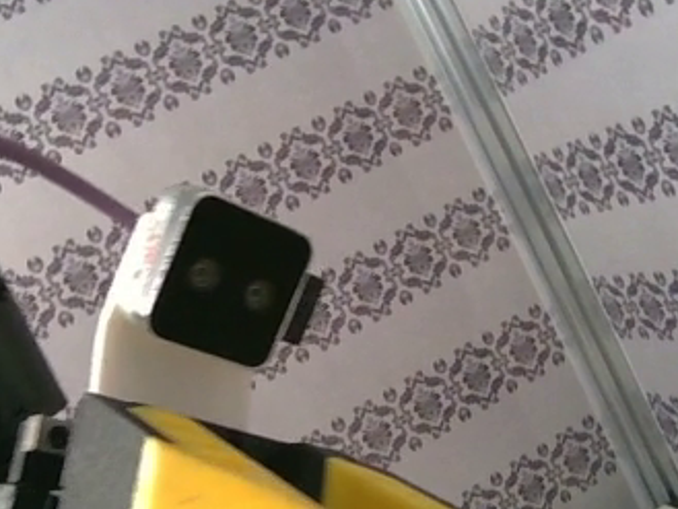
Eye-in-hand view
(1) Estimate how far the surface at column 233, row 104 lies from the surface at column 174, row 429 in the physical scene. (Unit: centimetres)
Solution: 64.7 centimetres
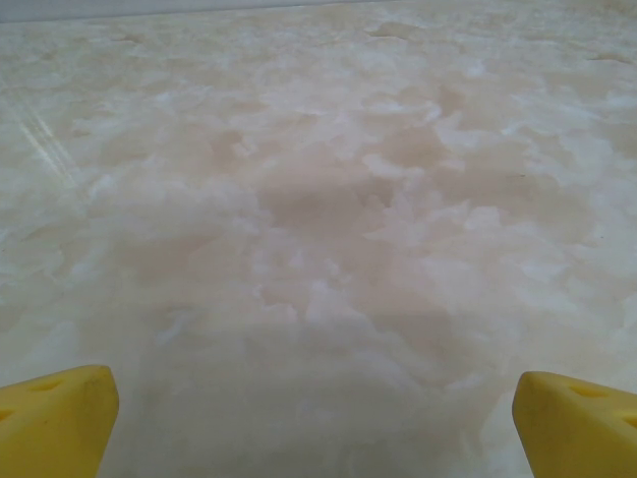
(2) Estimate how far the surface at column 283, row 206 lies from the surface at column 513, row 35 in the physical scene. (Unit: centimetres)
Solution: 24.5 centimetres
